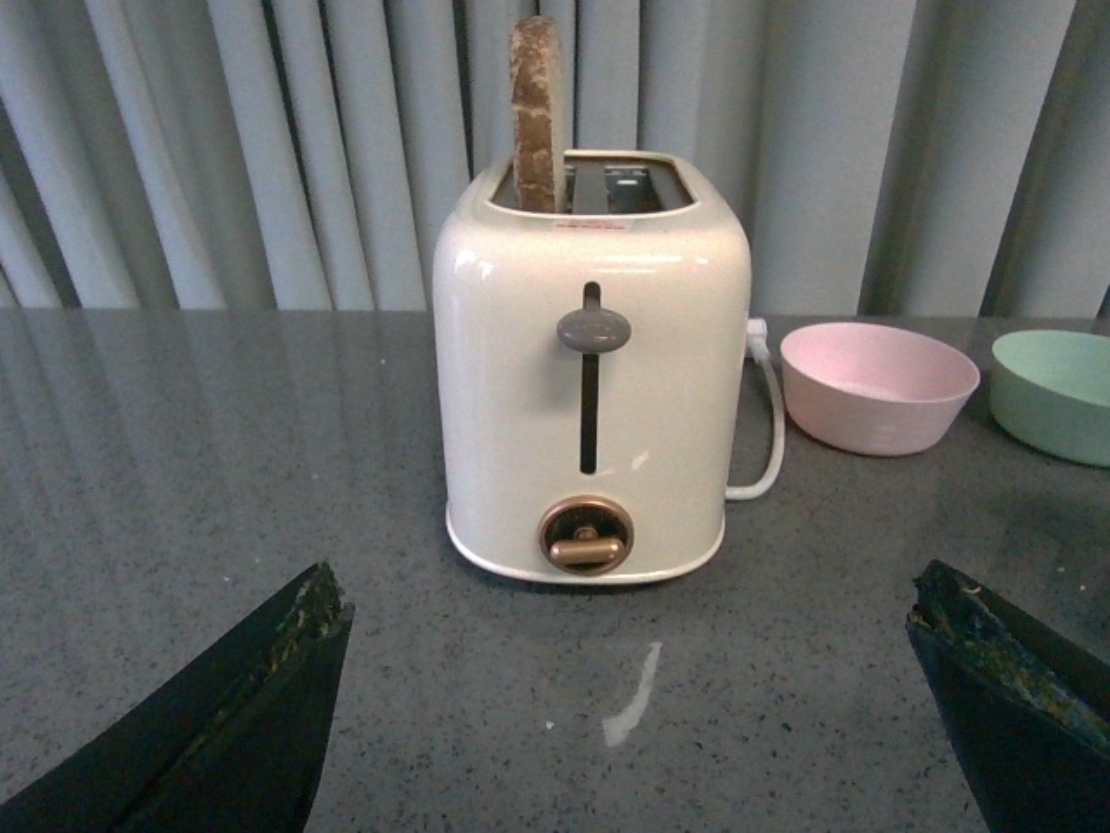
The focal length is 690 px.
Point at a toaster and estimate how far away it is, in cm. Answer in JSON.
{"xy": [592, 321], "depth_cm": 23.2}
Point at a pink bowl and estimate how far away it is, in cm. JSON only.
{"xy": [899, 412], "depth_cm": 39.1}
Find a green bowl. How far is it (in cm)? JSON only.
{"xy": [1072, 373], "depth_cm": 47.8}
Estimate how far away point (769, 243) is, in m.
0.616
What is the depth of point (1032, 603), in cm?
31.2
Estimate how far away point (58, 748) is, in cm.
24.9
